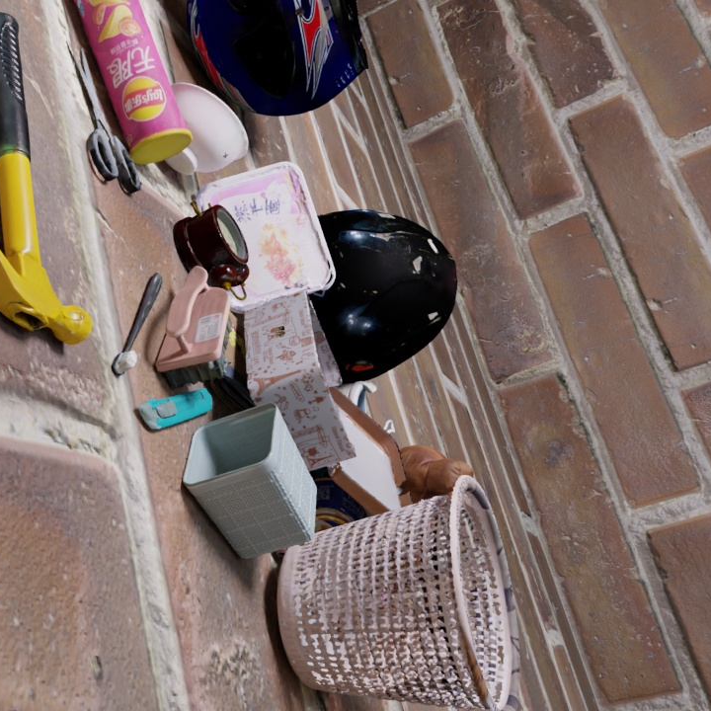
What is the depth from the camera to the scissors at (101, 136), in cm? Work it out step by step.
Edge pixels: (71, 50), (135, 193)
Physical span parallel to the image plane ≈ 16.0 cm
Span in the image = √((135 - 71)² + (193 - 50)²) = 157 px
Focal length ≈ 910 px
Depth = focal length × physical span / span in the image = 910 × 16.0 / 157 = 92.7 cm
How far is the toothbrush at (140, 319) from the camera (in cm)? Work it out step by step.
Edge pixels: (161, 275), (117, 377)
Physical span parallel to the image plane ≈ 10.4 cm
Span in the image = √((161 - 117)² + (377 - 275)²) = 111 px
Depth = focal length × physical span / span in the image = 910 × 10.4 / 111 = 85.3 cm
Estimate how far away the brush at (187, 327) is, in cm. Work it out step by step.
Edge pixels: (205, 270), (171, 389)
Physical span parallel to the image plane ≈ 12.3 cm
Span in the image = √((205 - 171)² + (389 - 270)²) = 124 px
Depth = focal length × physical span / span in the image = 910 × 12.3 / 124 = 90.3 cm
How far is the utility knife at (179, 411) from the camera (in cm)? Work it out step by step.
Edge pixels: (139, 417), (212, 399)
Physical span parallel to the image plane ≈ 7.1 cm
Span in the image = √((212 - 139)² + (417 - 399)²) = 75 px
Depth = focal length × physical span / span in the image = 910 × 7.1 / 75 = 86.1 cm
